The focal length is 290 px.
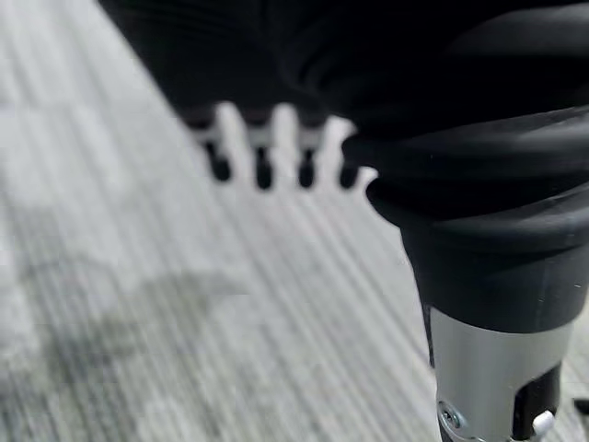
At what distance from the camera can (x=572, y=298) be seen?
7.4cm

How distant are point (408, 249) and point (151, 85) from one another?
15.95 inches

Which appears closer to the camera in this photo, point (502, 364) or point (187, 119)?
point (502, 364)

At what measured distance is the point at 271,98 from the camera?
0.103 meters

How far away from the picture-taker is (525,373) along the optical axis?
8.0 cm

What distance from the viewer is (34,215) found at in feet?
0.886

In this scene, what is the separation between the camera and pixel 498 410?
0.087 metres

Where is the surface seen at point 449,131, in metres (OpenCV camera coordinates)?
(0.030, -0.022, 0.059)

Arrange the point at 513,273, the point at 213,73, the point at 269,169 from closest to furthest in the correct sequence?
the point at 513,273 < the point at 213,73 < the point at 269,169

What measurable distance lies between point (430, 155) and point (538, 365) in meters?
0.067

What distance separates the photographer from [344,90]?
0.215ft

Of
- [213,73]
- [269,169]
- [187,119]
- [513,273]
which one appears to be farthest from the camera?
[269,169]

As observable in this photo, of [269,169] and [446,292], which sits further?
[269,169]

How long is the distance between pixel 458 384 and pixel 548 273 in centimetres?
4.5

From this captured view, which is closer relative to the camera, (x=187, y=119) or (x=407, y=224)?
(x=407, y=224)

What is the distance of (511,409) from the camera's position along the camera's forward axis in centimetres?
8.6

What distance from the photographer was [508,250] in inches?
2.52

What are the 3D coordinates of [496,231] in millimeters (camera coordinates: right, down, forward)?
(42, -1, 62)

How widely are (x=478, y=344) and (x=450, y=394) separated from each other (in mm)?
27

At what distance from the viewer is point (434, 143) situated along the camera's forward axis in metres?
0.060

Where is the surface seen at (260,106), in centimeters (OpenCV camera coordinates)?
(-1.5, -4.9, 10.7)

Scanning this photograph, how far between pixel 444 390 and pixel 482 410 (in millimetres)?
12
